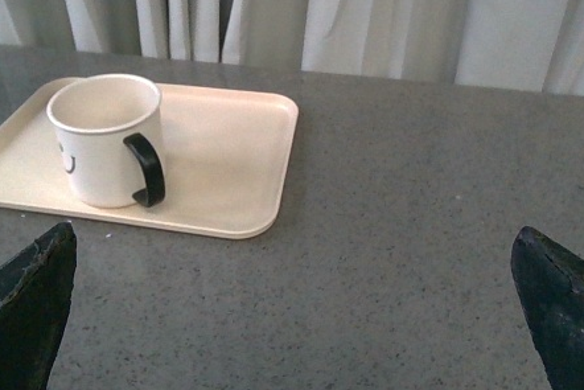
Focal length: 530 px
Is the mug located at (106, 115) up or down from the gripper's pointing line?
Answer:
down
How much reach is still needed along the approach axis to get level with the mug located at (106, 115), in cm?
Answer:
33.6 centimeters
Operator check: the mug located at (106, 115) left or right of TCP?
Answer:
left
